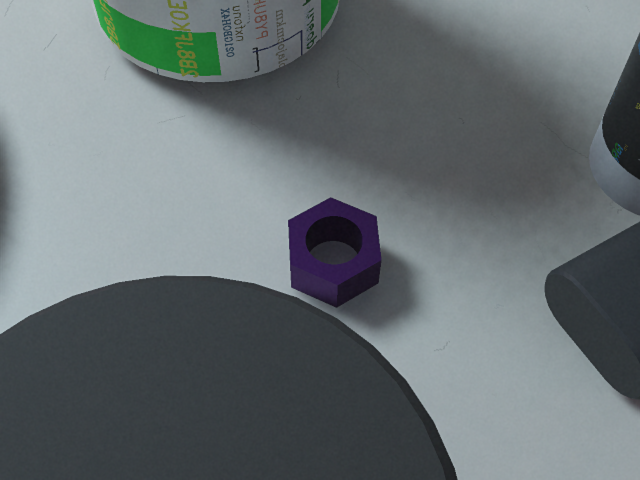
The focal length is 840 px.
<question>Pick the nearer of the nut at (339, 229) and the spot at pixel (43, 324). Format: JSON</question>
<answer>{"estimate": "spot at pixel (43, 324)"}</answer>
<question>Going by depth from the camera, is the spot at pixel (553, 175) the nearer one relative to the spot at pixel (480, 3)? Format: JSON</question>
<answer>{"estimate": true}</answer>
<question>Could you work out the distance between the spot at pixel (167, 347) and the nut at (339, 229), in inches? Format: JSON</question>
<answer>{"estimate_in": 5.2}</answer>
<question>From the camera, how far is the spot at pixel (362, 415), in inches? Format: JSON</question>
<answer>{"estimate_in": 4.6}</answer>
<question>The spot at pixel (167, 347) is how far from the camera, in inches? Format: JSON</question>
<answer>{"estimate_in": 4.8}</answer>
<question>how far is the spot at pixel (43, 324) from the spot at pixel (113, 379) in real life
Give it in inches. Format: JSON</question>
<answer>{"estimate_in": 0.6}</answer>
